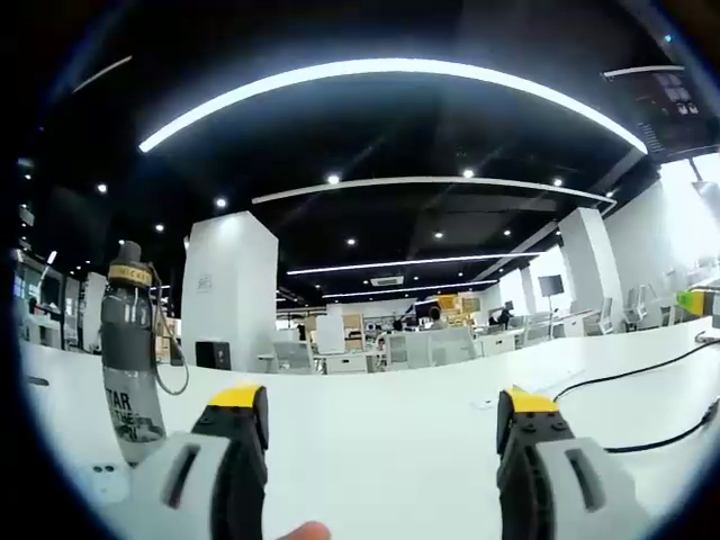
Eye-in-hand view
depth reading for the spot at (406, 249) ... 17.2 feet
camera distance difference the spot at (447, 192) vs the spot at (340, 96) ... 5.2 feet
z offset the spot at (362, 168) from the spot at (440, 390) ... 7.6 feet
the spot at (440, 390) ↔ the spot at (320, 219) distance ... 12.3 feet
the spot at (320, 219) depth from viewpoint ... 12.7 feet
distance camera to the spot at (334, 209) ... 12.0 feet
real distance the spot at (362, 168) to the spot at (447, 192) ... 4.5 feet
